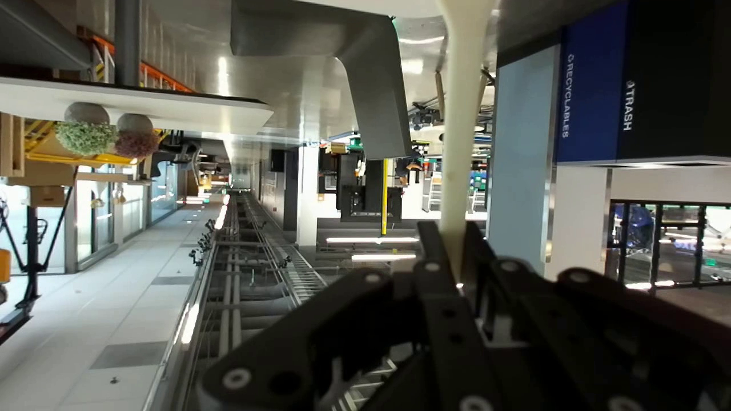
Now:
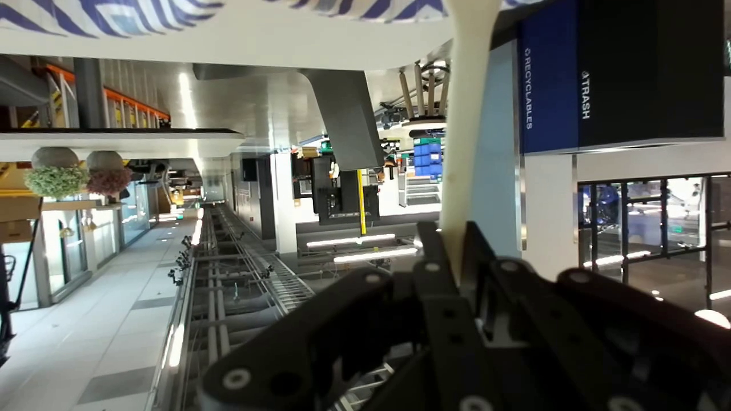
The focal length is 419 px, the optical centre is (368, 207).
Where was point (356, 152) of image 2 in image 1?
[385, 144]
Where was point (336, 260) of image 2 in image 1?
[353, 258]
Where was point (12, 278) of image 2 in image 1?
[42, 241]
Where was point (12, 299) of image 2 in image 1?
[40, 261]
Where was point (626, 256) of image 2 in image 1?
[654, 283]
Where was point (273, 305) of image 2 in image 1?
[288, 295]
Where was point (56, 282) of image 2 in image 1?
[83, 251]
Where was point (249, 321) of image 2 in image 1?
[262, 308]
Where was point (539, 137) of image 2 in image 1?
[575, 146]
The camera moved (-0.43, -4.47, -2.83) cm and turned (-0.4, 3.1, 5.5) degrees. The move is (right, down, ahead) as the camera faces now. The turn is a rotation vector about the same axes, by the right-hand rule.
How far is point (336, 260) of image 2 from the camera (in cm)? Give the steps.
Same point in image 1: (353, 258)
Lens distortion: small
With the camera's turn undone = (353, 258) rotated by (0.4, -3.1, -5.5) degrees = (335, 257)
Shift in y = 257 - 260 = -3 px, too small to triangulate
Depth ≈ 697.9 cm
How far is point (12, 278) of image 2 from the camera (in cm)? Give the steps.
Same point in image 1: (42, 241)
Lens distortion: small
With the camera's turn undone = (42, 241) rotated by (0.4, -3.1, -5.5) degrees = (9, 273)
Shift in y = 273 - 278 = -5 px, too small to triangulate
Depth ≈ 439.1 cm
